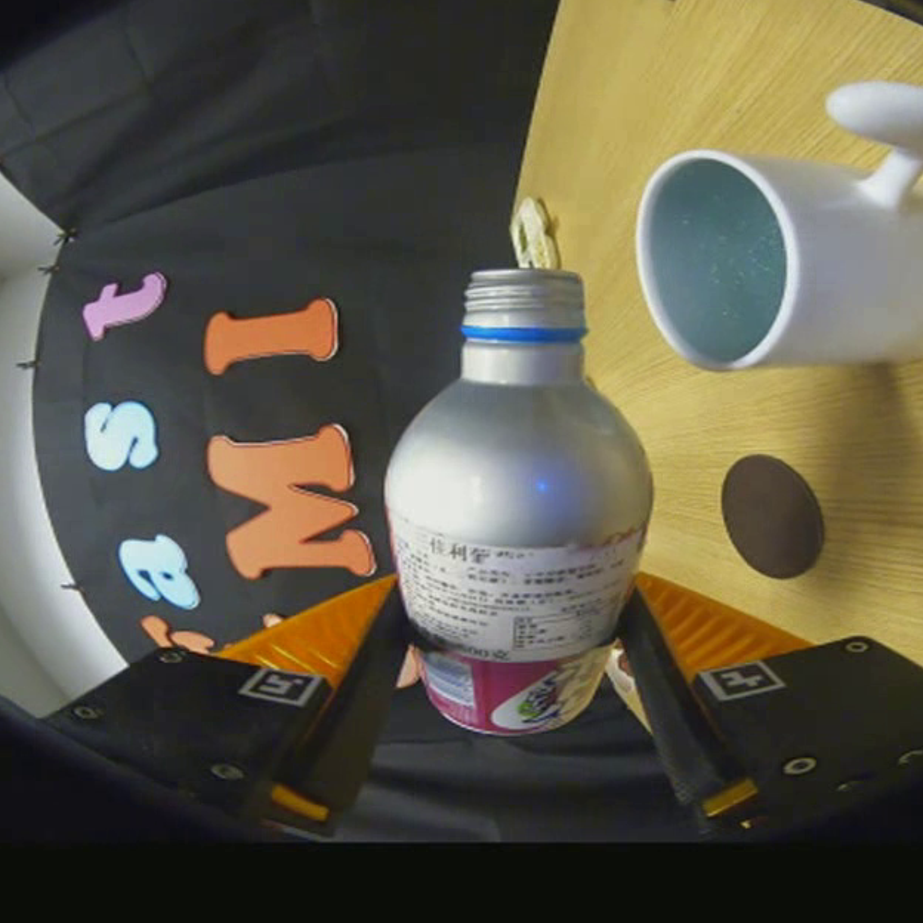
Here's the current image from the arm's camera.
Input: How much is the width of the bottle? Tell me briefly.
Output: It's about 58 millimetres across.
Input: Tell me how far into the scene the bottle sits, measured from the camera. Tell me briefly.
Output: Somewhere near 89 millimetres.
